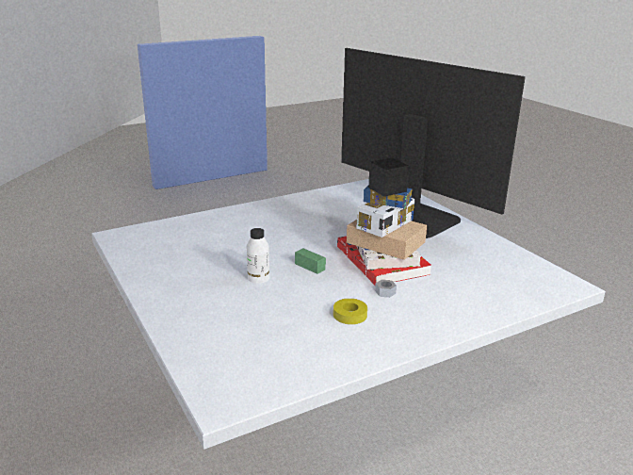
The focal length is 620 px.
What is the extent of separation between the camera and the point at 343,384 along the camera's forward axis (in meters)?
1.054

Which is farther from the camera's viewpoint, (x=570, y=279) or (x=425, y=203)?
(x=425, y=203)

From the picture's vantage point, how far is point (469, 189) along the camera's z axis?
59.83 inches

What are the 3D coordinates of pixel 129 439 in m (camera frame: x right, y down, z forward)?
(-0.620, 0.669, 2.055)

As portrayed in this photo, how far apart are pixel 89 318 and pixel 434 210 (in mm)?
1702

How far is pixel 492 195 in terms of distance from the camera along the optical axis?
1.480m

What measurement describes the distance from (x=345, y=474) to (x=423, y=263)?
88.1 centimetres

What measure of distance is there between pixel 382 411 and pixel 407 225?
101.4cm

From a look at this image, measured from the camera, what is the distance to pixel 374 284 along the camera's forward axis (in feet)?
4.444

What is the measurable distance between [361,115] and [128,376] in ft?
4.472

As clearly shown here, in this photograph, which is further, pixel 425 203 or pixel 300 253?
pixel 425 203

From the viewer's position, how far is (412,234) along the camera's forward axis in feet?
4.506

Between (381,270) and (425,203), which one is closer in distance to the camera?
(381,270)

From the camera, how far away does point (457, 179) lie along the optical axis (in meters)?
1.536

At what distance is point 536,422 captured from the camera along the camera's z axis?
2.163m

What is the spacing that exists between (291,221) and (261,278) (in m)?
0.336

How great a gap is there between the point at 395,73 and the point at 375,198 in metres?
0.384

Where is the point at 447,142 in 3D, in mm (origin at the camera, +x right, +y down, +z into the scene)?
(319, -230, 1523)

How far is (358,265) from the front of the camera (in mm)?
1420

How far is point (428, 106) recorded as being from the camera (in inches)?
60.35

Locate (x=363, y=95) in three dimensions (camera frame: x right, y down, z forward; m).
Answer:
(0.125, -0.379, 1.670)
